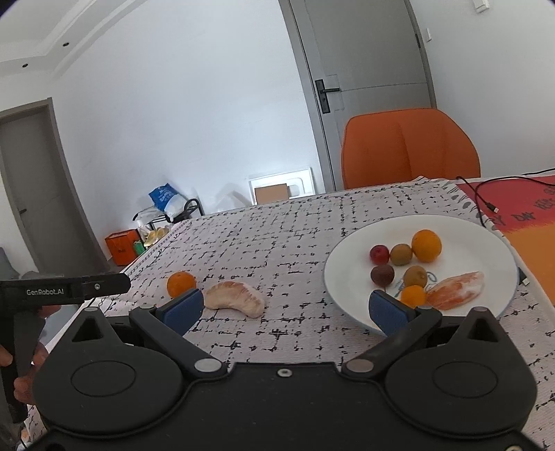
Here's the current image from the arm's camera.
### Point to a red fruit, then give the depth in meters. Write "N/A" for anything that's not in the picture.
(x=379, y=254), 0.286m

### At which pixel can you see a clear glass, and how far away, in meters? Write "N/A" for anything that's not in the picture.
N/A

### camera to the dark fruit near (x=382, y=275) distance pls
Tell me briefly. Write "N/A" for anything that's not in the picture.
Estimated at 0.254m.

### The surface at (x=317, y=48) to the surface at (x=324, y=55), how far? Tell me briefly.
Looks like 0.069m.

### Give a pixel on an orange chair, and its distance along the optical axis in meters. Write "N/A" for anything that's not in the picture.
(x=409, y=146), 0.749m

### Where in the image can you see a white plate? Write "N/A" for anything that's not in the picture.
(x=347, y=264)

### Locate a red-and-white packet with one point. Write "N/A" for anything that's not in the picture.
N/A

